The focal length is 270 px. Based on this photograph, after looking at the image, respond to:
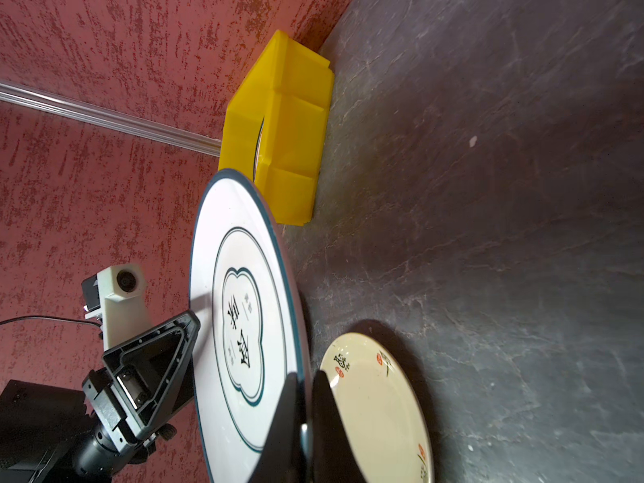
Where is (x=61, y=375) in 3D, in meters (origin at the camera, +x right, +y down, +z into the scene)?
(-0.574, 0.277, 0.560)

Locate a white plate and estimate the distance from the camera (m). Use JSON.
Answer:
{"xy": [242, 272], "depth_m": 0.154}

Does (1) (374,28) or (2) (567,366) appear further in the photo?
(1) (374,28)

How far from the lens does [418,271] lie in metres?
0.243

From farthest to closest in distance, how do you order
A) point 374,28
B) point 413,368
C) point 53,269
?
point 53,269, point 374,28, point 413,368

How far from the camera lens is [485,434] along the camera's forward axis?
18.7 cm

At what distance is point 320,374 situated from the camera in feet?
0.289

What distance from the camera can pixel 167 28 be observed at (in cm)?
44.8

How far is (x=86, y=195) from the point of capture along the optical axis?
627mm

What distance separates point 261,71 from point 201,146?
1.419ft

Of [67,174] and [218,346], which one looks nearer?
[218,346]

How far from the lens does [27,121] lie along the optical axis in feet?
1.920

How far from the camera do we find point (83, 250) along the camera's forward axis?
2.003 ft

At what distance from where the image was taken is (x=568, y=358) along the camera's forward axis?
15.7cm

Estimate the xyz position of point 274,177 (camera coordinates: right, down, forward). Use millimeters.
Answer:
(-66, -81, 363)

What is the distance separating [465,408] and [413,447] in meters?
0.058

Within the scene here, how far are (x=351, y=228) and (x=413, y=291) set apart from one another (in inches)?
4.36

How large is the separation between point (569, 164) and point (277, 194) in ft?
0.950
